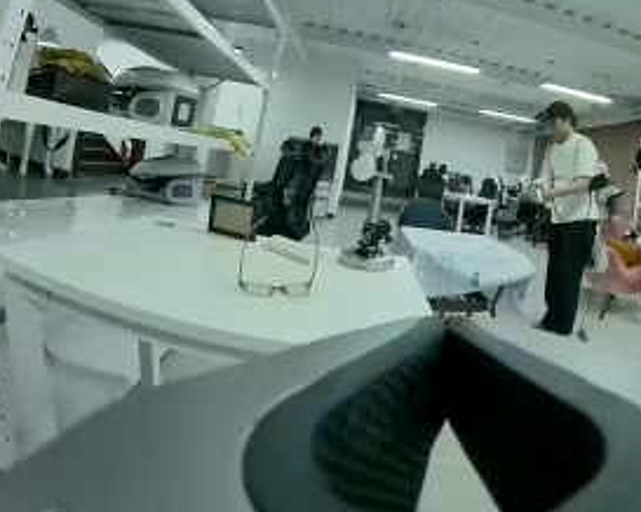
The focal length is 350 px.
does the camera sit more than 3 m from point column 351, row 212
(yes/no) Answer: Yes
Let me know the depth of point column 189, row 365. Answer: I'd estimate 1.59 m.
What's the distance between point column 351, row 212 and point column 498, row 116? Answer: Roughly 2.52 m.
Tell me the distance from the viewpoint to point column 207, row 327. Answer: Looks like 0.55 m.
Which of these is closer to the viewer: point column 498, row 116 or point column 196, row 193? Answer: Point column 196, row 193 is nearer the lens.
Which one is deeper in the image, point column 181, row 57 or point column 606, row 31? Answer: That would be point column 606, row 31.
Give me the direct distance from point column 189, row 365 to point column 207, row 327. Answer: Estimated: 1.17 m.
